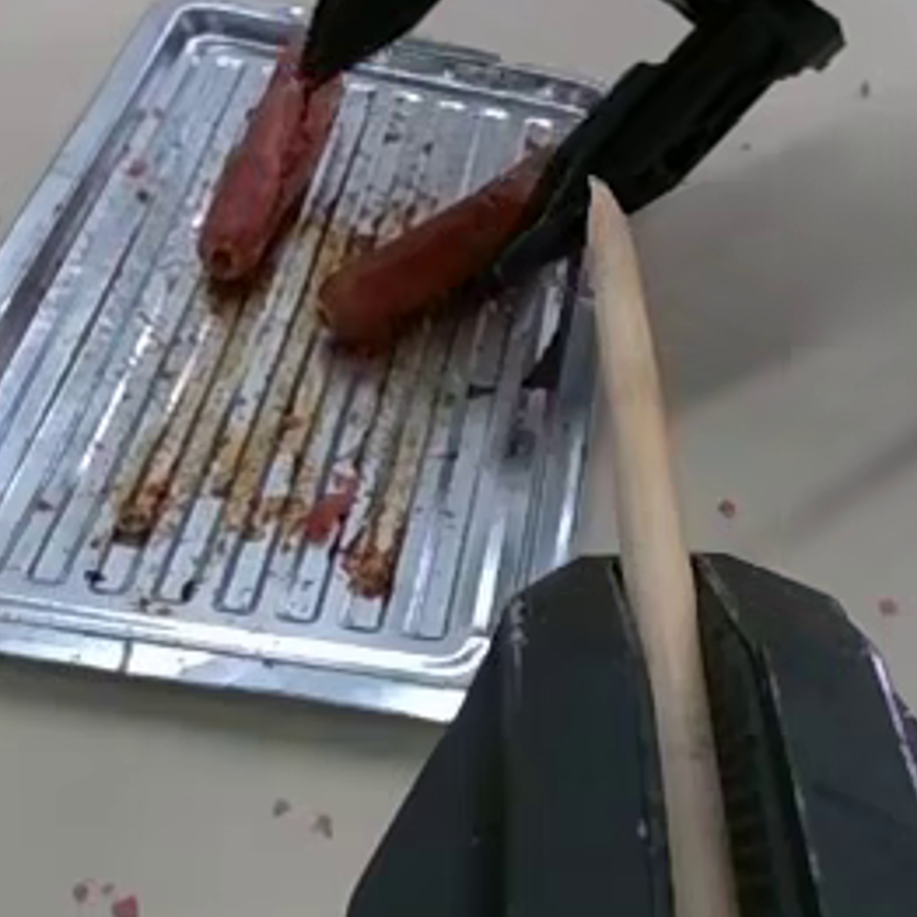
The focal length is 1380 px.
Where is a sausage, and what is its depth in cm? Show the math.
Location: (442, 250)
Edges: (328, 328), (535, 191)
Span in pixels = √((535 − 328)² + (328 − 191)²) = 248 px
Physical span ≈ 5.8 cm
Depth = focal length × physical span / span in pixels = 1380 × 5.8 / 248 = 32.3 cm
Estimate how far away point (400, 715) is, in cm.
25.5
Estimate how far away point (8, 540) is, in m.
0.272
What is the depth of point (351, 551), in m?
0.280
